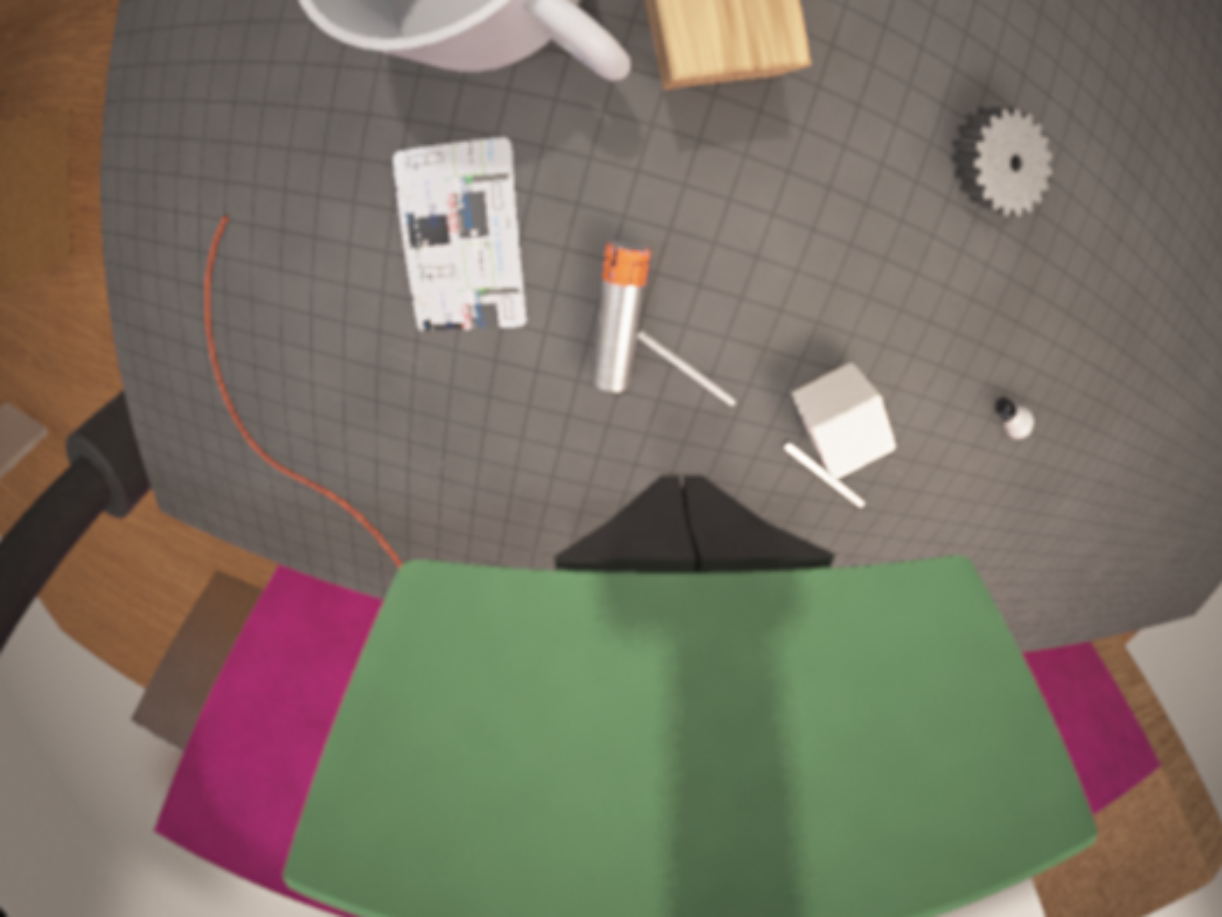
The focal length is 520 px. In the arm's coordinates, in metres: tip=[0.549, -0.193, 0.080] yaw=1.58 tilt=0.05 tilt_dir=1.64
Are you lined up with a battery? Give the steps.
Battery: pixel (619, 313)
Where the gripper would land: (655, 325)
Gap right in the picture ≈ -0.017 m
Gap up in the picture ≈ 0.013 m
Picture right, in the arm's axes = (cos(yaw), sin(yaw)) = (cos(1.58), sin(1.58)) = (-0.009, 1.000)
Picture up, in the arm's axes = (-sin(yaw), cos(yaw)) = (-1.000, -0.009)
Move = gap right × picture right + gap up × picture up = -0.017 × (-0.009, 1.000) + 0.013 × (-1.000, -0.009) = (-0.013, -0.017) m
Goal = tip + move = (0.549, -0.193) + (-0.013, -0.017) = (0.536, -0.210) m
Distance to move = √((-0.013)² + (-0.017)²) = 0.021 m
Lined up (within 0.02 m)? 0.021 ≥ 0.02, so no
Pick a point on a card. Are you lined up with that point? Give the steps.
Card: pixel (460, 234)
Where the gripper would land: (655, 325)
Gap right in the picture ≈ -0.088 m
Gap up in the picture ≈ 0.046 m
Picture right, in the arm's axes = (cos(yaw), sin(yaw)) = (cos(1.58), sin(1.58)) = (-0.009, 1.000)
Picture up, in the arm's axes = (-sin(yaw), cos(yaw)) = (-1.000, -0.009)
Move = gap right × picture right + gap up × picture up = -0.088 × (-0.009, 1.000) + 0.046 × (-1.000, -0.009) = (-0.045, -0.088) m
Goal = tip + move = (0.549, -0.193) + (-0.045, -0.088) = (0.504, -0.281) m
Distance to move = √((-0.045)² + (-0.088)²) = 0.099 m
Lined up (within 0.02 m)? 0.099 ≥ 0.02, so no
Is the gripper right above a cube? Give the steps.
Cube: pixel (845, 418)
Where the gripper would land: (655, 325)
Gap right in the picture ≈ 0.086 m
Gap up in the picture ≈ -0.031 m
Picture right, in the arm's axes = (cos(yaw), sin(yaw)) = (cos(1.58), sin(1.58)) = (-0.009, 1.000)
Picture up, in the arm's axes = (-sin(yaw), cos(yaw)) = (-1.000, -0.009)
Move = gap right × picture right + gap up × picture up = 0.086 × (-0.009, 1.000) + (-0.031) × (-1.000, -0.009) = (0.030, 0.086) m
Goal = tip + move = (0.549, -0.193) + (0.030, 0.086) = (0.579, -0.107) m
Distance to move = √(0.030² + 0.086²) = 0.091 m
Lined up (within 0.02 m)? 0.091 ≥ 0.02, so no
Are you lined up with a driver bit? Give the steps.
Driver bit: pixel (686, 367)
Where the gripper would land: (655, 325)
Gap right in the picture ≈ 0.015 m
Gap up in the picture ≈ -0.020 m
Picture right, in the arm's axes = (cos(yaw), sin(yaw)) = (cos(1.58), sin(1.58)) = (-0.009, 1.000)
Picture up, in the arm's axes = (-sin(yaw), cos(yaw)) = (-1.000, -0.009)
Move = gap right × picture right + gap up × picture up = 0.015 × (-0.009, 1.000) + (-0.020) × (-1.000, -0.009) = (0.020, 0.015) m
Goal = tip + move = (0.549, -0.193) + (0.020, 0.015) = (0.569, -0.178) m
Distance to move = √(0.020² + 0.015²) = 0.025 m
Lined up (within 0.02 m)? 0.025 ≥ 0.02, so no
